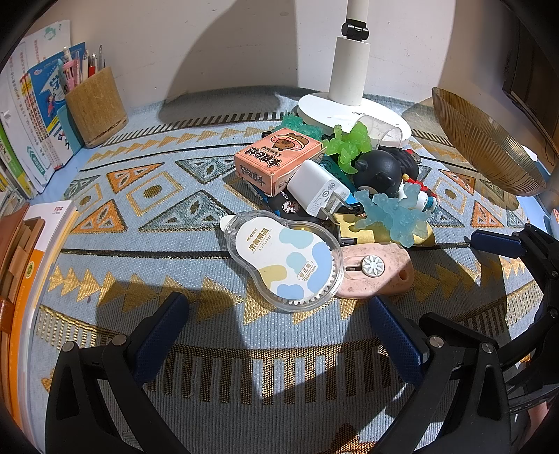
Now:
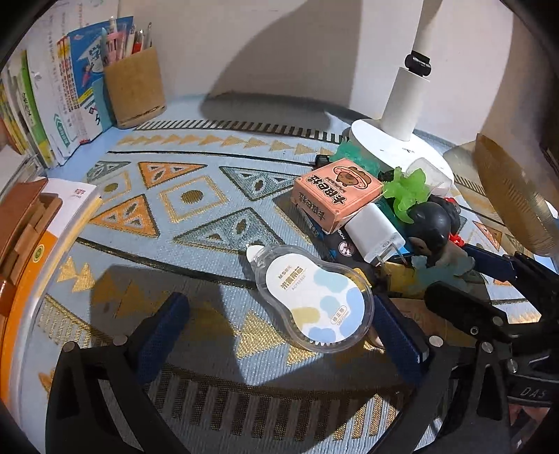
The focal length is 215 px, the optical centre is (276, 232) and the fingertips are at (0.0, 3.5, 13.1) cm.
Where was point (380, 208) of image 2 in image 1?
[325, 165]
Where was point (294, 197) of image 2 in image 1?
[237, 171]
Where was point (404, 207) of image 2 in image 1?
[346, 159]
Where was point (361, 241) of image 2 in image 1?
[301, 196]
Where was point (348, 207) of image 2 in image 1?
[283, 167]
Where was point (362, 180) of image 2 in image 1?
[299, 142]
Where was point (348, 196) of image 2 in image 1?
[283, 158]
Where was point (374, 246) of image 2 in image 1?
[313, 198]
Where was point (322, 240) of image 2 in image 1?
[267, 203]
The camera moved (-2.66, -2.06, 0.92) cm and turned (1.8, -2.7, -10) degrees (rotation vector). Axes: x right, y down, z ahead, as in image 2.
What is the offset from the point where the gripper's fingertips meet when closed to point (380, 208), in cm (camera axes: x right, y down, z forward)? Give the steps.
Match in image 1: (325, 165)
Lens distortion: too large to triangulate
Estimated depth: about 14.5 cm
Right of the camera: about 7.7 cm
Down from the camera: about -1.8 cm
Offset = (right, down, depth) - fingertips = (7.7, -1.8, 14.5) - (0.0, 3.5, 13.1) = (7.7, -5.3, 1.4) cm
Between the fingers? no
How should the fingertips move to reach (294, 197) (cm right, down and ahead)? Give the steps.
Match in image 1: (237, 171)
Lens distortion: small
Without the rotation = (237, 171) rotated by (-1.8, 2.7, 10) degrees = (258, 174)
Parallax in x = 258 - 294 = -36 px
Pixels from centre = 258 - 276 = -18 px
Depth = (focal length * move right - pixels from centre * move ahead) / parallax = (215 * (-2.66) - (-18) * 0.92) / (-36) = (-571.9 - (-16.56)) / (-36) = -555.34 / (-36) = 15.4 cm
Right of the camera = (x - centre x) * depth / focal length = (294 - 276) * 15.4 / 215 = 1.3 cm
Down from the camera = (y - centre y) * depth / focal length = (197 - 232) * 15.4 / 215 = -2.5 cm
Offset = (right, down, depth) - fingertips = (1.3, -2.5, 15.4) - (0.0, 3.5, 13.1) = (1.3, -6.0, 2.3) cm
Between the fingers? no
